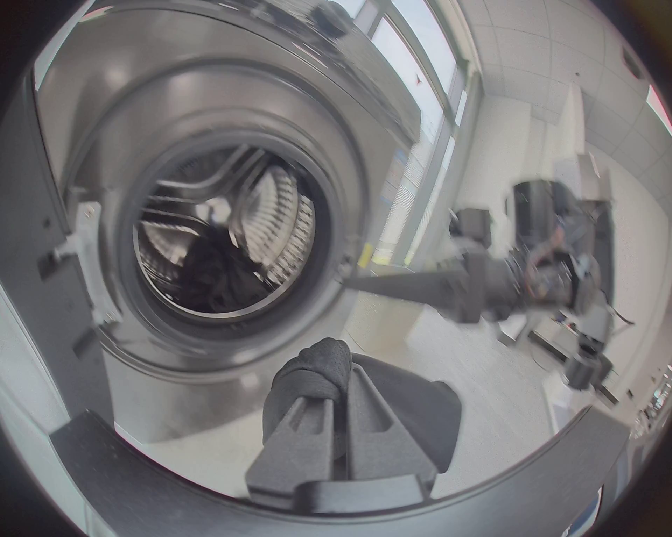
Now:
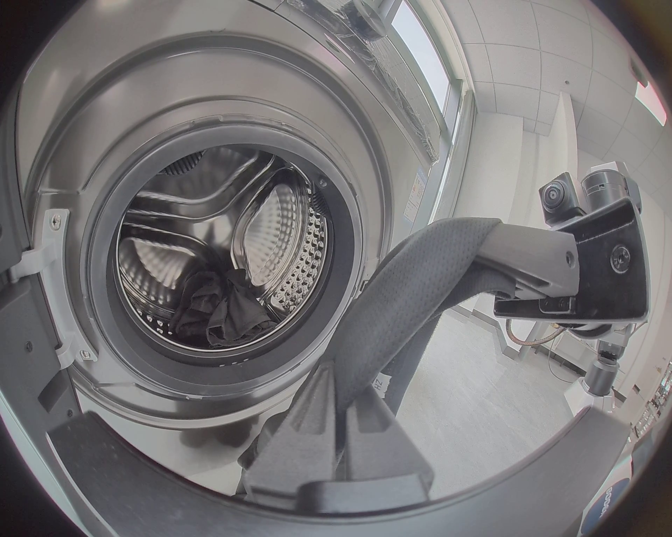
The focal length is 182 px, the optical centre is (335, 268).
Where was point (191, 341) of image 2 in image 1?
[197, 308]
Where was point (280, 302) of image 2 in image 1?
[276, 276]
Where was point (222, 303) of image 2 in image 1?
[223, 276]
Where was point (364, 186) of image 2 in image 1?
[341, 172]
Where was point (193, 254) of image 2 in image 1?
[197, 233]
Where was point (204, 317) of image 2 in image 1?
[207, 289]
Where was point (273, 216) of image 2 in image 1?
[270, 197]
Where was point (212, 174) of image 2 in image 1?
[210, 159]
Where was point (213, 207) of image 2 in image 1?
[213, 191]
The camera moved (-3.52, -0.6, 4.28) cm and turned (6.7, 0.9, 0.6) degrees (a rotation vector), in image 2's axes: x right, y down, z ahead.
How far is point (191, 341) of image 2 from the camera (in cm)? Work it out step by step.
Same point in image 1: (197, 308)
Lens distortion: too large to triangulate
Depth ≈ 28.4 cm
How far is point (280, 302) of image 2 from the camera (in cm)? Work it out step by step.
Same point in image 1: (276, 276)
Lens distortion: small
Without the rotation = (276, 276) rotated by (-6.7, -0.9, -0.6) degrees = (272, 298)
Shift in x = 272 - 280 = -8 px, too small to triangulate
Depth ≈ 52.6 cm
